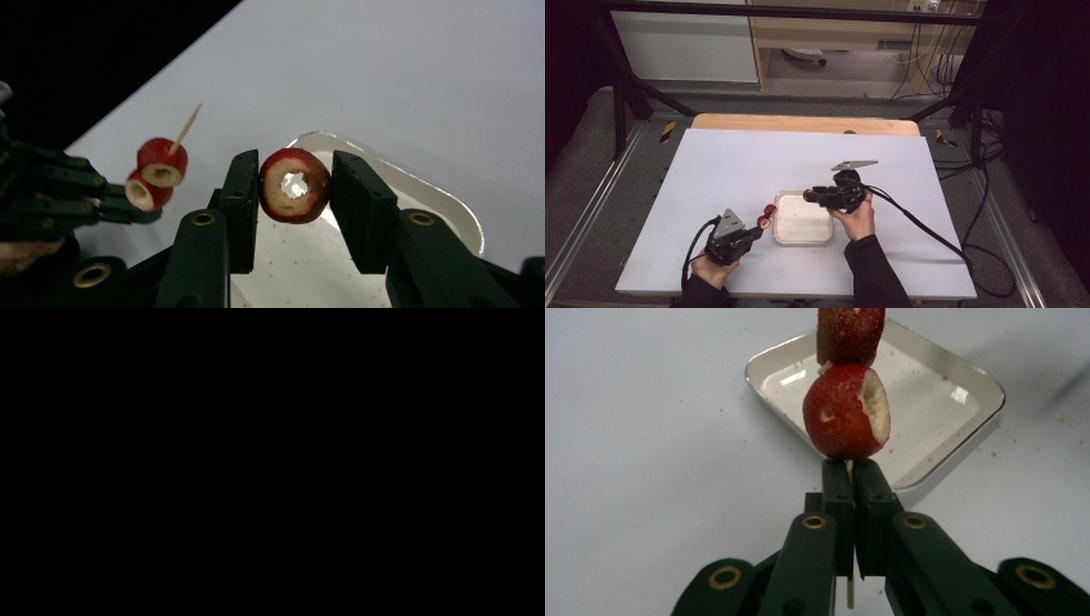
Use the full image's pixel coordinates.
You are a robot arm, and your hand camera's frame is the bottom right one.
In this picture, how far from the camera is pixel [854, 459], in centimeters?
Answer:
Roughly 8.9 cm.
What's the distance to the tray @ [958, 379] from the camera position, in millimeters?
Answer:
It's 226 mm away.
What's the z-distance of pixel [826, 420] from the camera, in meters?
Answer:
0.079 m or so.
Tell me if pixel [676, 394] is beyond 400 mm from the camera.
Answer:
Nope.
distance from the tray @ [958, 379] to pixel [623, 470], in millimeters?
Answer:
Just about 250 mm.
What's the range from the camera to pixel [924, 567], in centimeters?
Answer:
Maybe 5.4 cm.
